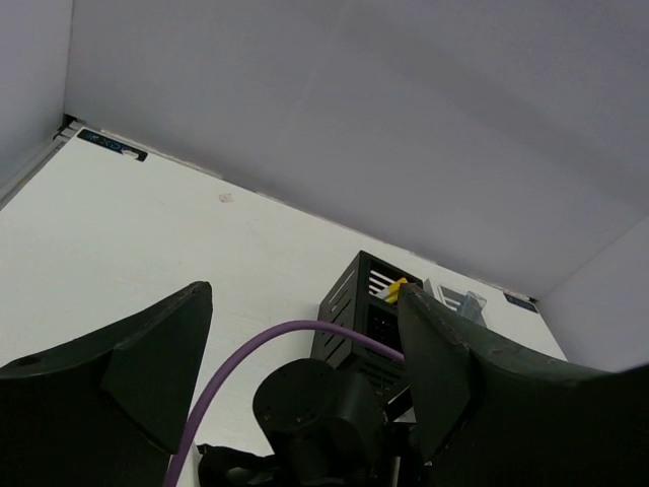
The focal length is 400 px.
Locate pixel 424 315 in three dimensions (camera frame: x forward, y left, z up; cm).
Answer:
(11.1, -3.0, -1.9)

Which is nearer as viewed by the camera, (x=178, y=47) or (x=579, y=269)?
(x=178, y=47)

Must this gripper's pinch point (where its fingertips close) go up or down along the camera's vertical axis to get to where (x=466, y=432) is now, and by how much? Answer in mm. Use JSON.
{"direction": "down", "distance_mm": 21}

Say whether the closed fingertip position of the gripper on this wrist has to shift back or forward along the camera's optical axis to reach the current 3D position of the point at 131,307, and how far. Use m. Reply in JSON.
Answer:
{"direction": "forward", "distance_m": 0.337}

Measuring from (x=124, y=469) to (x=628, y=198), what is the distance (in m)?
1.078

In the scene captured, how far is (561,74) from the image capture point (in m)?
0.690

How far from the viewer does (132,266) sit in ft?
1.742

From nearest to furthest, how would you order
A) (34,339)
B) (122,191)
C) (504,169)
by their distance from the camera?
(34,339) → (122,191) → (504,169)

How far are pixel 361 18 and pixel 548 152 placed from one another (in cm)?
45.8

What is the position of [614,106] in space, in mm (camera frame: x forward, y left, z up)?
(729, -550, 262)

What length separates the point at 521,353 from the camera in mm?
81

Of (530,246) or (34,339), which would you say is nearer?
(34,339)

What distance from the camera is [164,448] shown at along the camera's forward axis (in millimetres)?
105

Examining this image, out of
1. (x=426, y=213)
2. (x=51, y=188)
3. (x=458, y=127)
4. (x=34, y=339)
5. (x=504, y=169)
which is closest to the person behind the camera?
(x=34, y=339)

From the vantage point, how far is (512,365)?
72 millimetres

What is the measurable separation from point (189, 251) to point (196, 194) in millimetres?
145

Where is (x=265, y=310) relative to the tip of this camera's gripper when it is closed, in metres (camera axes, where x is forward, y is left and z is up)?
(0.434, 0.070, -0.076)

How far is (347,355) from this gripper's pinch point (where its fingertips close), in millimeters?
305

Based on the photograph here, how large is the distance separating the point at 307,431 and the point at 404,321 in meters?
0.123

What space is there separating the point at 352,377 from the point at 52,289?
393mm

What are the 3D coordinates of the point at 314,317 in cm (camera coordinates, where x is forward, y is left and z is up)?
(62.4, 0.3, -10.9)

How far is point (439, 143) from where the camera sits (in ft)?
2.531

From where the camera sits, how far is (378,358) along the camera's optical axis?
1.434ft

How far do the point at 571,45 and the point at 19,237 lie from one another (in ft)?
2.868

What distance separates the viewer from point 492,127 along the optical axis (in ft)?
2.467

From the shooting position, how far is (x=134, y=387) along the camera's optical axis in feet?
0.289
